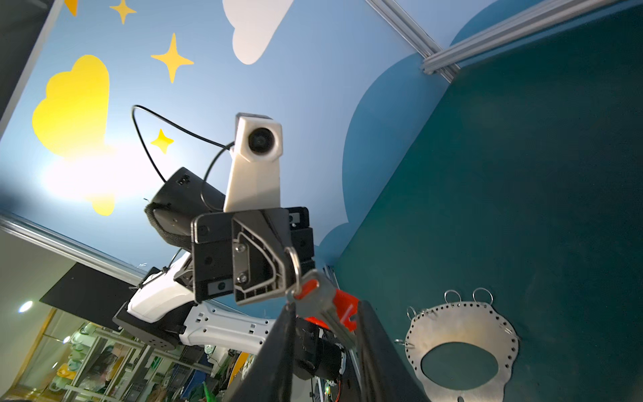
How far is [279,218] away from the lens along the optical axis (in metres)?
0.17

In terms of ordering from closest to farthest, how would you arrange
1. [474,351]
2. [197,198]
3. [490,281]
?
[197,198] < [474,351] < [490,281]

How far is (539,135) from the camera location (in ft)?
1.22

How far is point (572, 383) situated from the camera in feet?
0.72

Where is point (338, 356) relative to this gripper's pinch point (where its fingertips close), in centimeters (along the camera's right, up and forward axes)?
(3.0, -28.8, 37.5)

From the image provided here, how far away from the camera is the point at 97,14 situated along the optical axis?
0.56 m

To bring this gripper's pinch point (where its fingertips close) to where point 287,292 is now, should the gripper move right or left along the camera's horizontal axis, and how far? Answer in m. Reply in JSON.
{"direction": "left", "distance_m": 0.018}

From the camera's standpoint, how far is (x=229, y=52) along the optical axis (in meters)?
0.62

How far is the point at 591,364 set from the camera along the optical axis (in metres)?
0.22

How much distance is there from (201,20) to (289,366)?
75.8 centimetres

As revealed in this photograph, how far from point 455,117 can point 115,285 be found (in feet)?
3.75

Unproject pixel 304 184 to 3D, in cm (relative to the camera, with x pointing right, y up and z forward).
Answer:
(-6.1, -0.2, 72.9)

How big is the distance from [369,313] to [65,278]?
1.05 m

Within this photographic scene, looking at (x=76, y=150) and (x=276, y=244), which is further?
(x=76, y=150)

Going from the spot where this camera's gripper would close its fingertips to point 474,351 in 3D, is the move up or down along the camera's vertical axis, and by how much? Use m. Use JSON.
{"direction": "down", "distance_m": 0.160}

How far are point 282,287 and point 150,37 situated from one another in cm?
74.3

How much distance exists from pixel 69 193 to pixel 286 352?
88.7cm

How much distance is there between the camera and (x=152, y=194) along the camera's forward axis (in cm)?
66.0

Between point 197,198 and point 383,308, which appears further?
point 383,308

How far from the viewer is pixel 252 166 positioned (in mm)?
175

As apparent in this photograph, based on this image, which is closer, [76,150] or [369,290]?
[369,290]

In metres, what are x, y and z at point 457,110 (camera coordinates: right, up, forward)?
(0.350, 0.179, 0.595)

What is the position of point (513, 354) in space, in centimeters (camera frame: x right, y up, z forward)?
(22.3, -19.0, 26.6)

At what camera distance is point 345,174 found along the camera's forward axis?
2.430ft

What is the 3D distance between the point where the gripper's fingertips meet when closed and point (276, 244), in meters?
0.06

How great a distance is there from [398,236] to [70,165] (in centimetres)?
88.4

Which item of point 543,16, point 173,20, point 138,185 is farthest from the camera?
point 138,185
